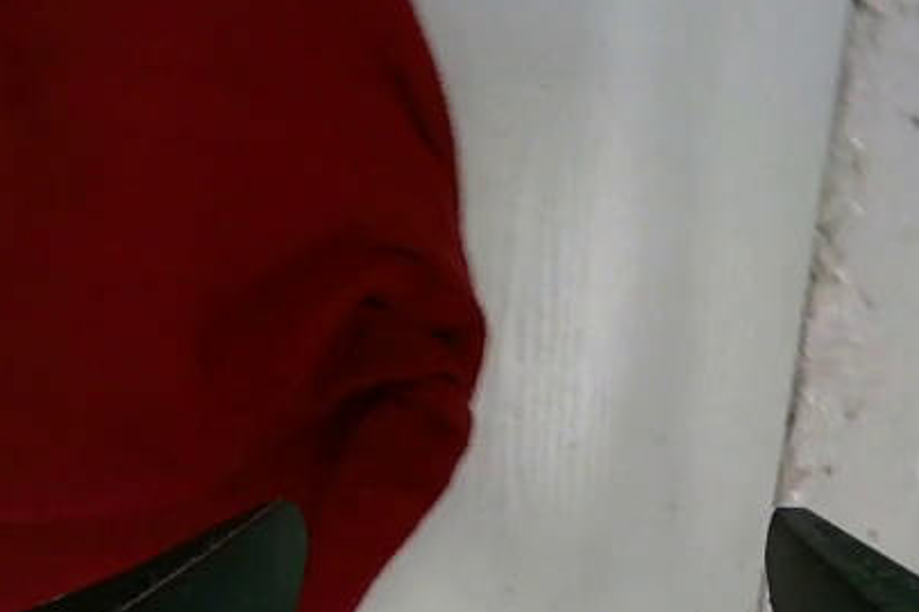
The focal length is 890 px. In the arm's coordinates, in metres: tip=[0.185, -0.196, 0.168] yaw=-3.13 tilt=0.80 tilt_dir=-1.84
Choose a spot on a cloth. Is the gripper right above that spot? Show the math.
Cloth: at (159, 279)
Going straight down, the gripper lands at: (433, 432)
Error right in the image ~ -0.075 m
Error up in the image ~ 0.045 m
Image right, in the arm's axes = (cos(yaw), sin(yaw)) = (cos(-3.13), sin(-3.13)) = (-1.000, -0.012)
Image up, in the arm's axes = (-sin(yaw), cos(yaw)) = (0.012, -1.000)
Move = error right * image right + error up * image up = -0.075 * (-1.000, -0.012) + 0.045 * (0.012, -1.000) = (0.076, -0.044) m
Goal = tip + move = (0.185, -0.196) + (0.076, -0.044) = (0.261, -0.240) m
Length of the move = sqrt(0.076**2 + (-0.044)**2) = 0.088 m
Lined up (within 0.02 m)? 0.088 >= 0.02, so no
